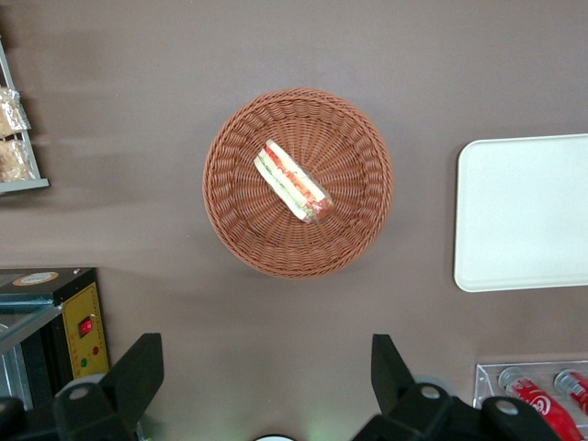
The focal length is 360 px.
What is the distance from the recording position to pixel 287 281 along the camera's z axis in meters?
0.641

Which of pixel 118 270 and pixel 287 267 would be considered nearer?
pixel 287 267

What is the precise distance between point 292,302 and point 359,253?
0.545 ft

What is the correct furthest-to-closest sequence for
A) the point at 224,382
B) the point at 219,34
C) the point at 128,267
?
the point at 224,382
the point at 128,267
the point at 219,34

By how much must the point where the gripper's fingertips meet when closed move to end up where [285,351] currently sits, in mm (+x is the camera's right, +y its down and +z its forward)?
(-9, 185, 506)

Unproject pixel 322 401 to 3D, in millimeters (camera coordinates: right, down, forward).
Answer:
(51, 344, 692)

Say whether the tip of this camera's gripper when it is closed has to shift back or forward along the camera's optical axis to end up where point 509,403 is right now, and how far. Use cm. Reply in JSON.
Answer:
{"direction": "back", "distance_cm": 6.8}

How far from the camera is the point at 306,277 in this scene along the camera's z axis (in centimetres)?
58.3

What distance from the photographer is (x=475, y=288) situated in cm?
63.9

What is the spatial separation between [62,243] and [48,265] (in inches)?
1.95

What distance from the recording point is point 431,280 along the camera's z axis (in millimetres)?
642

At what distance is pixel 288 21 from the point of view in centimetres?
55.4

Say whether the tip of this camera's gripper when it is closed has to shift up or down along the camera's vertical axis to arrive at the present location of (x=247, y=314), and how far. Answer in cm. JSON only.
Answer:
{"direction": "down", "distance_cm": 11.2}

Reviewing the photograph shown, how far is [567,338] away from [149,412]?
813mm

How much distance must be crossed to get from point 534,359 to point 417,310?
25.2cm

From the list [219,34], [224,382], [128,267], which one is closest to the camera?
[219,34]

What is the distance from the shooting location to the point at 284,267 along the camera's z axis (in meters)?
0.588

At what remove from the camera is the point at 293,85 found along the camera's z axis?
22.58 inches

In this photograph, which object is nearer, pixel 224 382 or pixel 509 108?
pixel 509 108

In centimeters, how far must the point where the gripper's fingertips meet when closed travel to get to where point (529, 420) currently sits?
10.2

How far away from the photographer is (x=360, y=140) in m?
0.554

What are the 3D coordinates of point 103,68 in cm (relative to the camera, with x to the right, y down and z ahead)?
(-31.0, -25.2, 56.7)

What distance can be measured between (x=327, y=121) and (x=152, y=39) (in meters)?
0.304

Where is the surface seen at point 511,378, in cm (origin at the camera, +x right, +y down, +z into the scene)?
(40.6, 29.1, 66.9)

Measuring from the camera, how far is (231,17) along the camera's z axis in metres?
0.553

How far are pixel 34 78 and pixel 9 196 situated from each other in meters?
0.202

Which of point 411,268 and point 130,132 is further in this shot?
point 411,268
